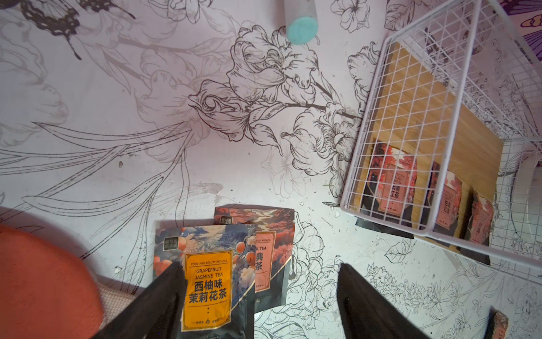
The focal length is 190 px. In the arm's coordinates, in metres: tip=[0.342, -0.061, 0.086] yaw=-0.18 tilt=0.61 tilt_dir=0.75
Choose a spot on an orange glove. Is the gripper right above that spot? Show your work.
Orange glove: pixel (43, 278)
Spot straight below the gripper: (230, 231)
Offset right in the picture ~ -0.115 m
Offset up in the picture ~ -0.013 m
Picture right, in the arm's axes = (cos(yaw), sin(yaw)) = (cos(-0.18), sin(-0.18)) = (0.984, -0.179)
Picture up, in the arm's axes = (-sin(yaw), cos(yaw)) = (0.179, 0.984)
Move = offset right * picture right + offset up * picture up = -0.115 * (0.984, -0.179) + (-0.013) * (0.179, 0.984) = (-0.115, 0.008) m
Target = tip + move = (0.342, -0.061) + (-0.115, 0.008) = (0.227, -0.053) m
Distance to move = sqrt((-0.115)**2 + 0.008**2) = 0.115 m
Lined up (within 0.02 m)? 0.115 >= 0.02, so no
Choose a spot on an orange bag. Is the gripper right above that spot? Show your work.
Orange bag: pixel (208, 282)
Spot straight below the gripper: (230, 231)
Offset right in the picture ~ -0.020 m
Offset up in the picture ~ -0.031 m
Picture right, in the arm's axes = (cos(yaw), sin(yaw)) = (cos(-0.18), sin(-0.18)) = (0.984, -0.179)
Picture up, in the arm's axes = (-sin(yaw), cos(yaw)) = (0.179, 0.984)
Move = offset right * picture right + offset up * picture up = -0.020 * (0.984, -0.179) + (-0.031) * (0.179, 0.984) = (-0.025, -0.027) m
Target = tip + move = (0.342, -0.061) + (-0.025, -0.027) = (0.317, -0.088) m
Distance to move = sqrt((-0.025)**2 + (-0.027)**2) = 0.037 m
Lined up (within 0.02 m)? 0.037 >= 0.02, so no
